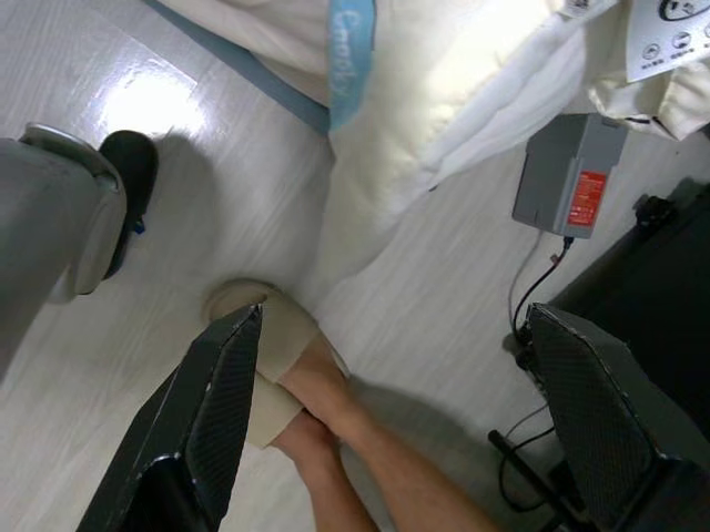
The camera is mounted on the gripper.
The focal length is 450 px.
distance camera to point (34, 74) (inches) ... 20
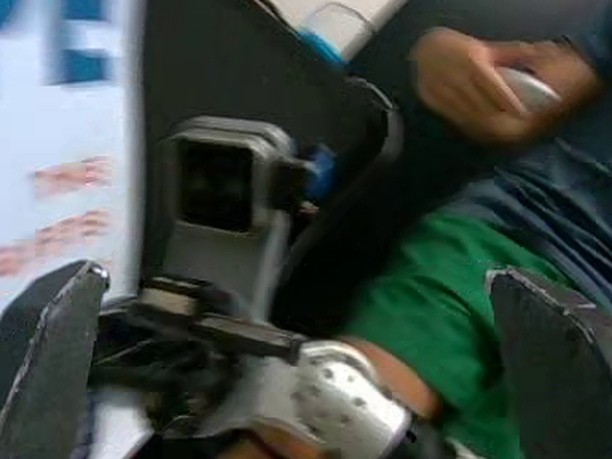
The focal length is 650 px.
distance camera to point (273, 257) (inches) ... 11
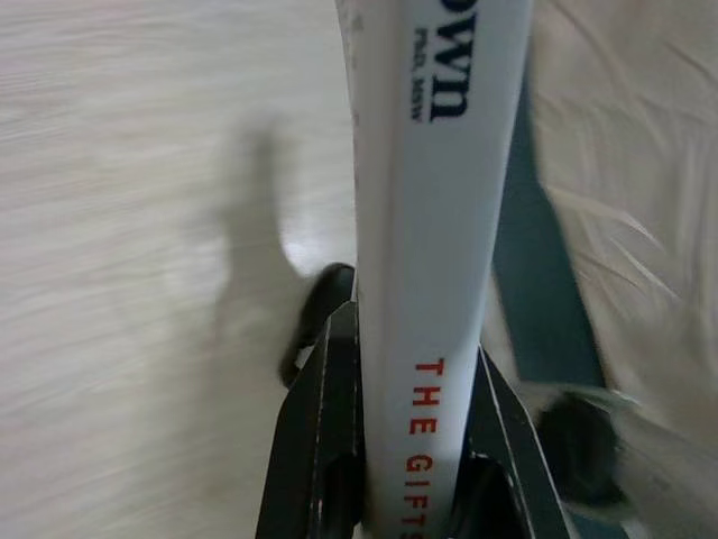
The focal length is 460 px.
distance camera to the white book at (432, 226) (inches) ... 2
